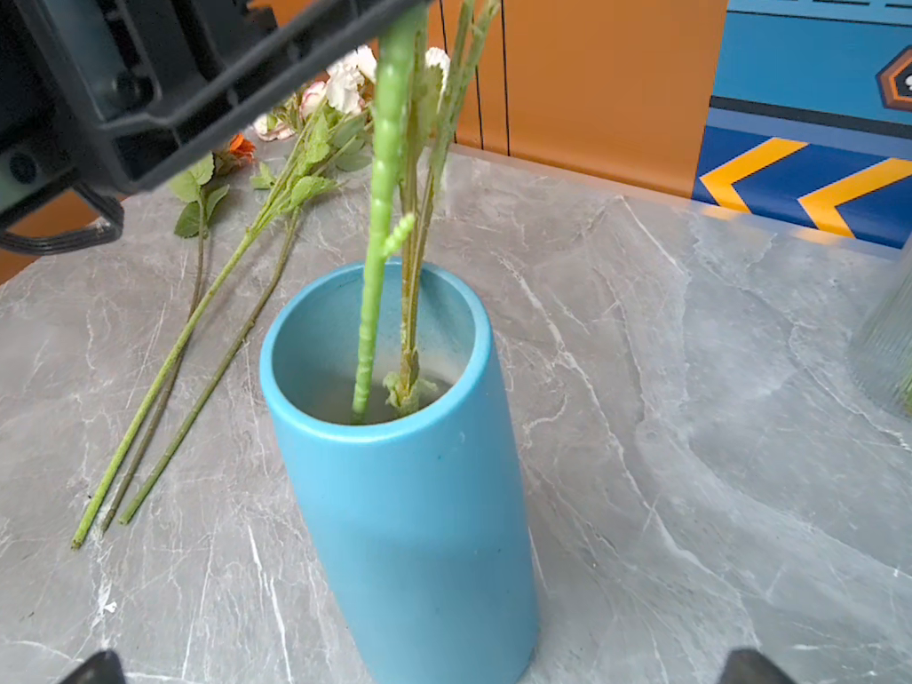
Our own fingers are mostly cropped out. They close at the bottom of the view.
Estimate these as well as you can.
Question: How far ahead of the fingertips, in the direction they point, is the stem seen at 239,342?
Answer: Around 15.6 inches.

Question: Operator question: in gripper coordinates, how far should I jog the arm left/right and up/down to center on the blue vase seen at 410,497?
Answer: Left 0.1 inches and down 1.2 inches.

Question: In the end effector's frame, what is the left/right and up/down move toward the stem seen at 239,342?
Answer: Left 6.0 inches and down 5.8 inches.

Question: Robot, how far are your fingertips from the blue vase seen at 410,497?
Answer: Around 3.1 inches.

